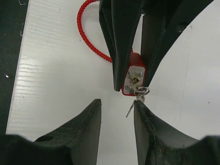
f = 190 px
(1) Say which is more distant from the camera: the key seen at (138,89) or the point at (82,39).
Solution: the point at (82,39)
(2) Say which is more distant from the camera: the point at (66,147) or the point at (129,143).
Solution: the point at (129,143)
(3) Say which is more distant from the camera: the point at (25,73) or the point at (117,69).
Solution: the point at (25,73)
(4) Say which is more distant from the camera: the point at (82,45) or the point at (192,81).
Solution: the point at (192,81)
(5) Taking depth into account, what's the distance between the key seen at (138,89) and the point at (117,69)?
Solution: roughly 2.6 centimetres
